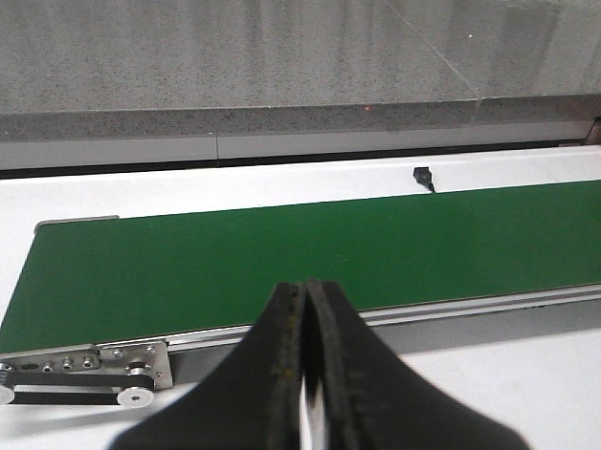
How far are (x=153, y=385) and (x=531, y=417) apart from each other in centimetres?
31.9

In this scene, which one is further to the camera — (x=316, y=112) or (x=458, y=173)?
(x=458, y=173)

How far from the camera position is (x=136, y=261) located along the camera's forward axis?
17.22 inches

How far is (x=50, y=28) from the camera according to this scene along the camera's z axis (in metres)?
0.797

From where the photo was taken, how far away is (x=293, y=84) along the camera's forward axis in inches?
26.53

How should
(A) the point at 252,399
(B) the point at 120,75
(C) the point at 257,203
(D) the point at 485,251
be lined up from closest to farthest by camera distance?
(A) the point at 252,399
(D) the point at 485,251
(C) the point at 257,203
(B) the point at 120,75

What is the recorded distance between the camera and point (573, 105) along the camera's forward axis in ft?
2.286

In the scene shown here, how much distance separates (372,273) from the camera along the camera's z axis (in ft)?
1.425

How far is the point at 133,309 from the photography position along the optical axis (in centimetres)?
39.6

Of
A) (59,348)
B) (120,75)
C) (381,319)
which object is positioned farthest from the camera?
(120,75)

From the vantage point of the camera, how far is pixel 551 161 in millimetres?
715

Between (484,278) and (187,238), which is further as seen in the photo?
(187,238)

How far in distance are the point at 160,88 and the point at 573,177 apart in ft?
1.985

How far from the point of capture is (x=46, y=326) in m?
0.381

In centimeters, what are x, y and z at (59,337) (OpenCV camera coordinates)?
(-18.7, 8.7, 37.3)

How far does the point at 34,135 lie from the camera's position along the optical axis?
0.601 m

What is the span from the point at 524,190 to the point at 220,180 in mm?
385

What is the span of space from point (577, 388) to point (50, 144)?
65.6cm

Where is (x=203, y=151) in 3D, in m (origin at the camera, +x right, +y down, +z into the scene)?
(-0.138, -0.105, 0.664)

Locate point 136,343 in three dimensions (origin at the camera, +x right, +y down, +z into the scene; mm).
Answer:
(-128, 92, 374)

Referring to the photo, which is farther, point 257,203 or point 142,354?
point 257,203

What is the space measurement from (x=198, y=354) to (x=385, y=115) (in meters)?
0.409

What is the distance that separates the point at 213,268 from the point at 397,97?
376 mm
